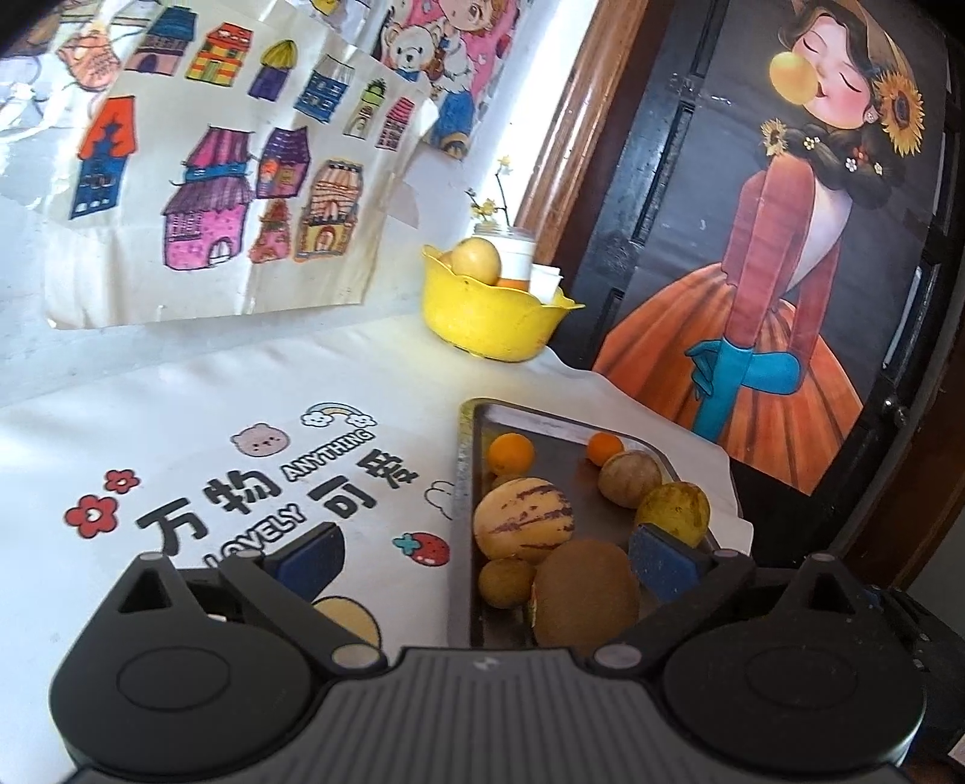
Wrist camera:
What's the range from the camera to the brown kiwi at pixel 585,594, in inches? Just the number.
6.9
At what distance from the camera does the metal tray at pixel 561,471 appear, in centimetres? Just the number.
36.3
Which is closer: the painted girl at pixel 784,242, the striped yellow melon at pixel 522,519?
striped yellow melon
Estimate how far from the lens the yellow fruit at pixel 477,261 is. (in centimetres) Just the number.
46.3
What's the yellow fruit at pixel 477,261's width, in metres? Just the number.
0.057
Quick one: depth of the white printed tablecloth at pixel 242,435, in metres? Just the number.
0.259
